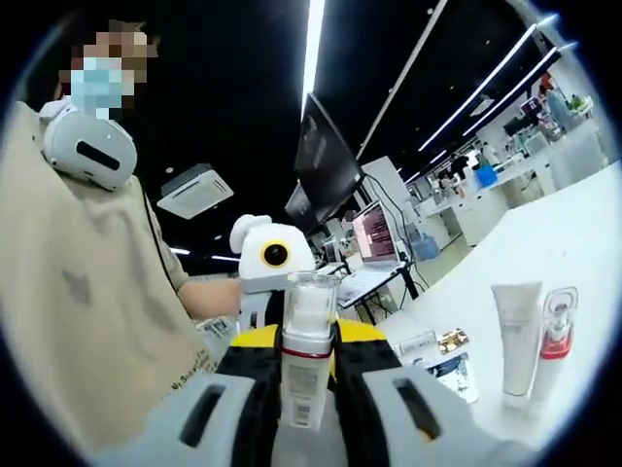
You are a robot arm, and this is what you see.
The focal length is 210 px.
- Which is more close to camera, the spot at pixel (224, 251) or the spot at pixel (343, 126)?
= spot at pixel (343, 126)
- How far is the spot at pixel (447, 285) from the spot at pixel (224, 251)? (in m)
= 5.44
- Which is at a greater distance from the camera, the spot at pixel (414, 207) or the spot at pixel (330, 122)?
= spot at pixel (414, 207)
